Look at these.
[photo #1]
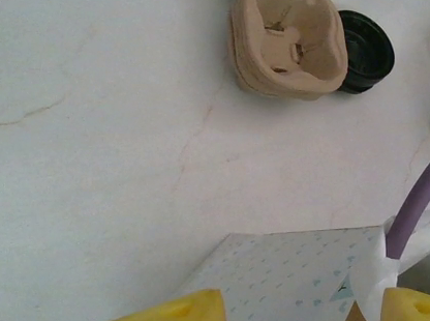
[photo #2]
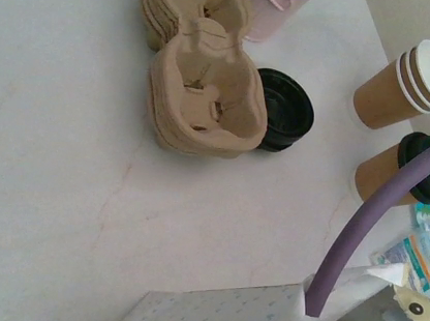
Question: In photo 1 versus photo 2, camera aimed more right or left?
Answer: left

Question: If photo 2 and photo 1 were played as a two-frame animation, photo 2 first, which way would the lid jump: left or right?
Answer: right

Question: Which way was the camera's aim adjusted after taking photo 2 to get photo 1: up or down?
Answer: down

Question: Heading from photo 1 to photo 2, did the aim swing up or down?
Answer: up

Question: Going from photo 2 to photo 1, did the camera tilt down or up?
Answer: down

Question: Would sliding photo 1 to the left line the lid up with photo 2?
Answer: yes

